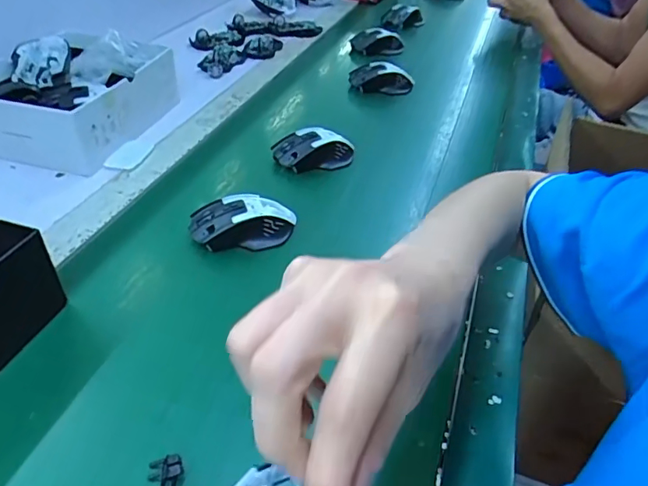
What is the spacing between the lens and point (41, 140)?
0.639 metres

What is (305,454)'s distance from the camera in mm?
173

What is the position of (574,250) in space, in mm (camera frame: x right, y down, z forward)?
(161, 5, 327)

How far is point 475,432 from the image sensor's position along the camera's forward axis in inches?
15.66

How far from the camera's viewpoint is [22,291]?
0.446 m

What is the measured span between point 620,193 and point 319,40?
0.840 metres

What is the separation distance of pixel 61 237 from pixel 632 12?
126.4 centimetres

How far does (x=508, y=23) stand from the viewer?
3.360 feet

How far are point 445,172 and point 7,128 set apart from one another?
60.5 cm

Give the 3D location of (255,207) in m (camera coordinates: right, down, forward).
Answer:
(-0.074, -0.038, 0.550)

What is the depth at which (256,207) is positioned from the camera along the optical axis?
1.811 feet

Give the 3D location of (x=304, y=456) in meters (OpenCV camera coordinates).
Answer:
(-0.006, 0.072, 0.172)

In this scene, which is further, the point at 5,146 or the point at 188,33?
the point at 188,33

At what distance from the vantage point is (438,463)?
389 millimetres

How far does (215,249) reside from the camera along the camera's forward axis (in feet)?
1.762

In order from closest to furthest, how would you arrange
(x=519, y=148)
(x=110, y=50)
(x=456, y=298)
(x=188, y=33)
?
(x=456, y=298)
(x=110, y=50)
(x=519, y=148)
(x=188, y=33)

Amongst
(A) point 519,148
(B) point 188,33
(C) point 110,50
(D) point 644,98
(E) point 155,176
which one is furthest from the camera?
(B) point 188,33

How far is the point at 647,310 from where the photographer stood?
29.5 cm

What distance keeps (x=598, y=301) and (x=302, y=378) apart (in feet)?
0.767

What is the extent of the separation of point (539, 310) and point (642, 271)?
23.6 centimetres

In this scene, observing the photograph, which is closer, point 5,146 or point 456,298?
point 456,298

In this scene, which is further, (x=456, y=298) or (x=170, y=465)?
(x=170, y=465)

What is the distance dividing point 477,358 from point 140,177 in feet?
1.515
